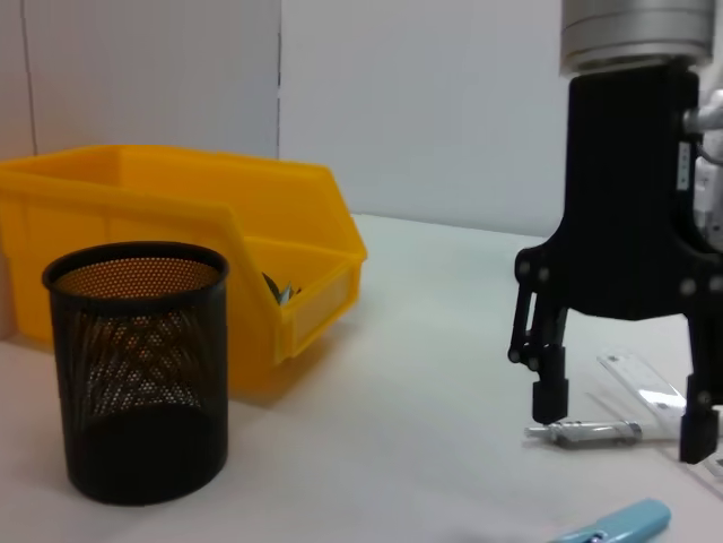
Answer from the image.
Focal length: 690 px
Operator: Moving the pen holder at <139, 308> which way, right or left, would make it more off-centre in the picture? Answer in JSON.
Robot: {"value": "left"}
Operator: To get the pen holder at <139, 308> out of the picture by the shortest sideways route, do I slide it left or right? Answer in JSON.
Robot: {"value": "left"}
